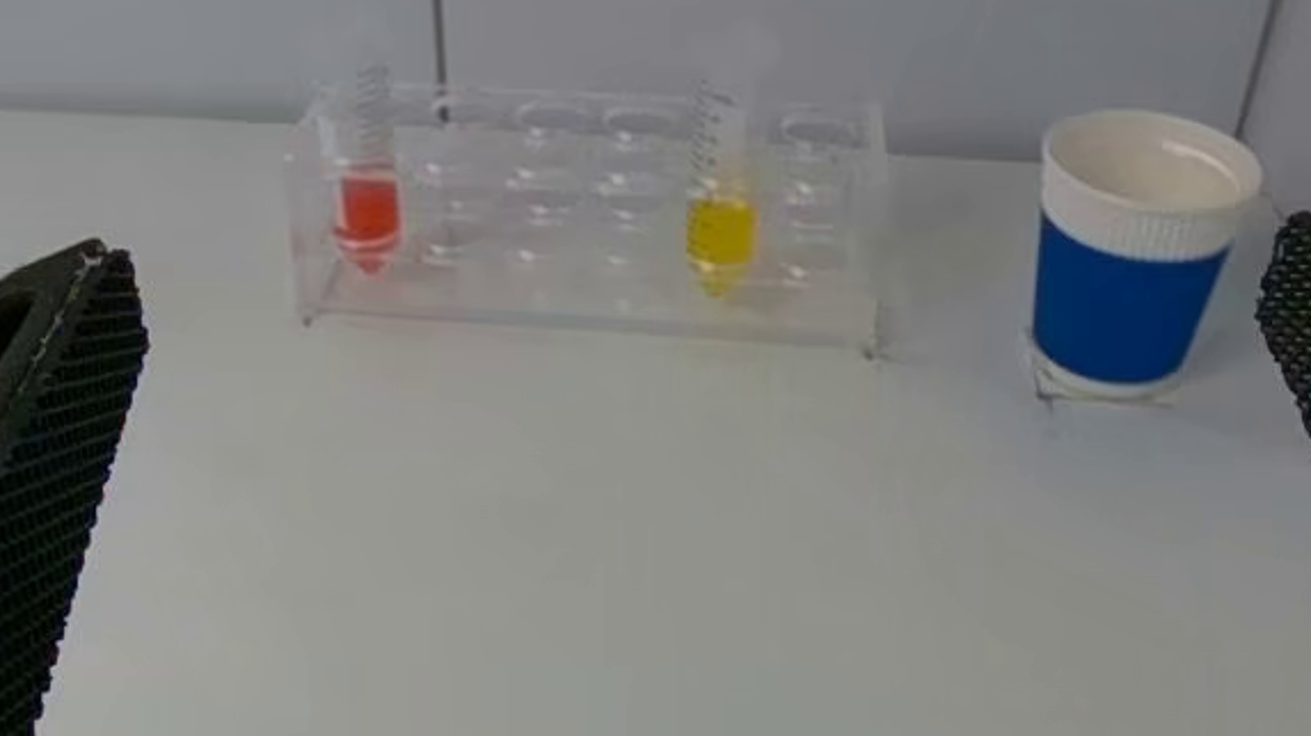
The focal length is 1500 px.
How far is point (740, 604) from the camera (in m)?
0.48
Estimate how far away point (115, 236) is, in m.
0.67
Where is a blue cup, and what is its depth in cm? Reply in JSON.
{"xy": [1151, 177], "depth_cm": 56.2}
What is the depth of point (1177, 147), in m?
0.56
